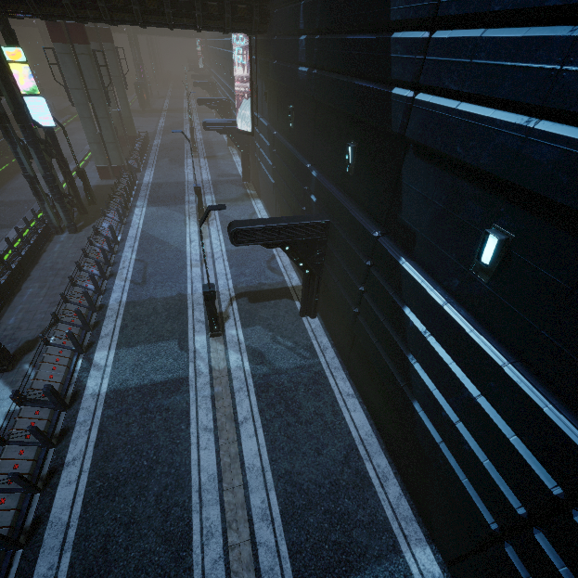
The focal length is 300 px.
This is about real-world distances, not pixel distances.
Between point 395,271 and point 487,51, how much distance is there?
13.9 feet

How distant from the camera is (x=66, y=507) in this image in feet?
25.8

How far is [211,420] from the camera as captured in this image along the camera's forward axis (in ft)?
32.3

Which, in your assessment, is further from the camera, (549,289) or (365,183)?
(365,183)

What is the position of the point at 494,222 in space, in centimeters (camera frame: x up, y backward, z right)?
(108, -480, 335)

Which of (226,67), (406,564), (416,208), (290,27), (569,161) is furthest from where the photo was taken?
(226,67)

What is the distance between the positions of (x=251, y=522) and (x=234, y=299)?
899 cm

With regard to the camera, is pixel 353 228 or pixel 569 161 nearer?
pixel 569 161

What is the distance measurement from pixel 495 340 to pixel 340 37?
350 inches

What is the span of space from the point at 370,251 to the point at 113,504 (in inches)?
385

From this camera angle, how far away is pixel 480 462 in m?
5.48

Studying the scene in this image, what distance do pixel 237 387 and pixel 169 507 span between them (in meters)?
3.92

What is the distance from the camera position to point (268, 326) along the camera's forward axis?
13.3m

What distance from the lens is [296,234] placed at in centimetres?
1070

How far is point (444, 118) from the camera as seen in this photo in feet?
17.2

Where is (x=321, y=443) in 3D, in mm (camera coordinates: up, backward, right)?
(-4924, -9397, 1032)

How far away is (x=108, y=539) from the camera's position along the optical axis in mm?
7387

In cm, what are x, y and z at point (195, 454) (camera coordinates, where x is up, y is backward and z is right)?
(-501, -901, -284)

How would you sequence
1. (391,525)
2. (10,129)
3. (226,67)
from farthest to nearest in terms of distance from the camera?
(226,67) → (10,129) → (391,525)

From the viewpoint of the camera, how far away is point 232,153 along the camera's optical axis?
3388 cm

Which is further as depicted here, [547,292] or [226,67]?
[226,67]

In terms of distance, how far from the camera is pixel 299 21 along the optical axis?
11095mm

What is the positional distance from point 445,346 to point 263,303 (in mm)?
9552
